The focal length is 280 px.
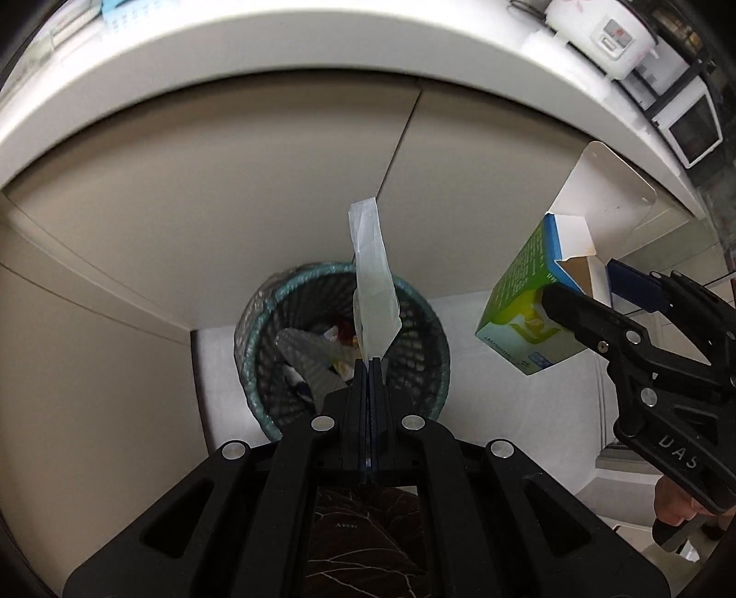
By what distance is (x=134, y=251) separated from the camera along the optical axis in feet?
0.855

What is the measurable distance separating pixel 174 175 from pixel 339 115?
0.145 meters

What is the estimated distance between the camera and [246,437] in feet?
2.427

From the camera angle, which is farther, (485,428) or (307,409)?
(485,428)

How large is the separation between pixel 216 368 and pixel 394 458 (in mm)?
854

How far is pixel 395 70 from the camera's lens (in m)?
0.122

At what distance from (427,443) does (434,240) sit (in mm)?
393

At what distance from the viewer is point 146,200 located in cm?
19.2

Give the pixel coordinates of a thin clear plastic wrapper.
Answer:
[373, 295]

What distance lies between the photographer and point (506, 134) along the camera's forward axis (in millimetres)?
203

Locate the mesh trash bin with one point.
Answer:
(428,313)

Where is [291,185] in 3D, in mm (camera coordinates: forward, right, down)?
(243, -68, -109)

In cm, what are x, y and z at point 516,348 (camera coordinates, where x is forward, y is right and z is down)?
(15.0, 9.0, 2.7)

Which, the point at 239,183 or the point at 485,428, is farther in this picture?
the point at 485,428

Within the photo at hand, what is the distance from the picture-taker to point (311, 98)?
0.152 metres

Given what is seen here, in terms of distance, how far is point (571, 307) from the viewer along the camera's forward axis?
98 mm

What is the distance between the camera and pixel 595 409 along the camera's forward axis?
0.993 metres

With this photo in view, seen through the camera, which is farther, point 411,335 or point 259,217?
point 411,335

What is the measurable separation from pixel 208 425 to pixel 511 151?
0.958m
